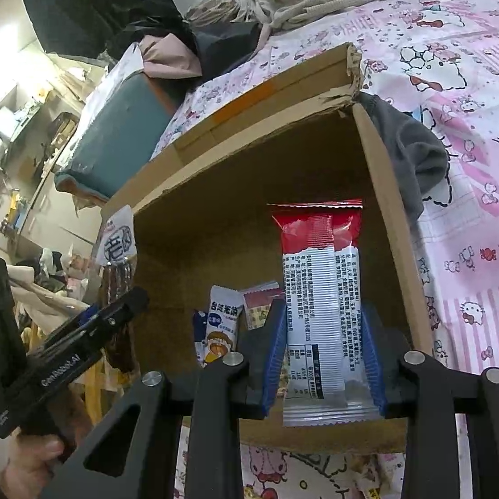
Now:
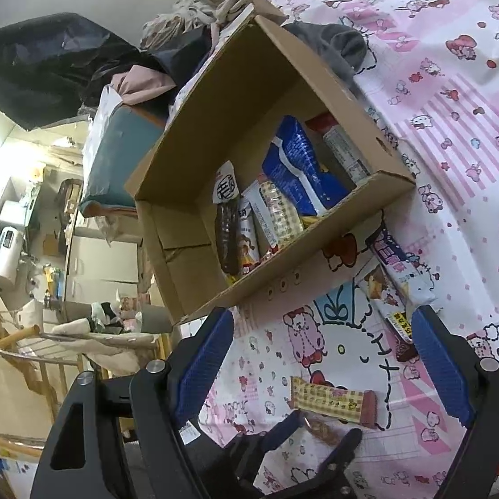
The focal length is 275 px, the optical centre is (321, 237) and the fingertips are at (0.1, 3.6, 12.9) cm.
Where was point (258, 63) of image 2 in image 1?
[325, 142]
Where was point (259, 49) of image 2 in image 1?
[335, 134]
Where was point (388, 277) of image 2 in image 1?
[376, 461]
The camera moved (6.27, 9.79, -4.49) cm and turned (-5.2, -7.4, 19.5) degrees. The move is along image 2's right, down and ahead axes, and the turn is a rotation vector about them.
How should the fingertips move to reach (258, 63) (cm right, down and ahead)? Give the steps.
In image 1: (325, 142)
Lens distortion: too large to triangulate
Estimated depth ≈ 22.4 cm
Right of the camera ≈ -6.1 cm
Down from the camera ≈ -17.0 cm
Offset = (right, down, depth) − fingertips = (-6.1, -17.0, 22.4) − (0.1, 3.6, 12.9) = (-6.2, -20.6, 9.5) cm
If I closed now, would that point be between the fingertips? no
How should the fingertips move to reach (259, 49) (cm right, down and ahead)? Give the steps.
In image 1: (335, 134)
Lens distortion: too large to triangulate
Estimated depth ≈ 20.8 cm
Right of the camera ≈ -5.8 cm
Down from the camera ≈ -17.5 cm
Offset = (right, down, depth) − fingertips = (-5.8, -17.5, 20.8) − (0.1, 3.6, 12.9) = (-5.9, -21.1, 7.9) cm
If I closed now, would that point be between the fingertips? no
